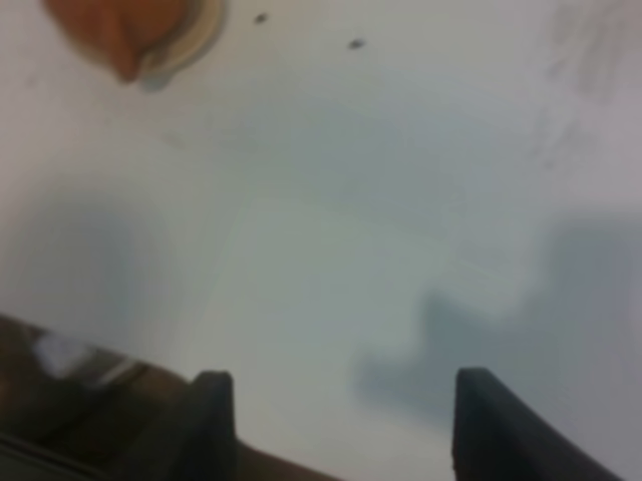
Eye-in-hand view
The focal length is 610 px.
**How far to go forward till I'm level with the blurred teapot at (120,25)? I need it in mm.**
Approximately 271mm.

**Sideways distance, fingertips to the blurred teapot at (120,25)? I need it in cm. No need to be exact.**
Left: 11cm.

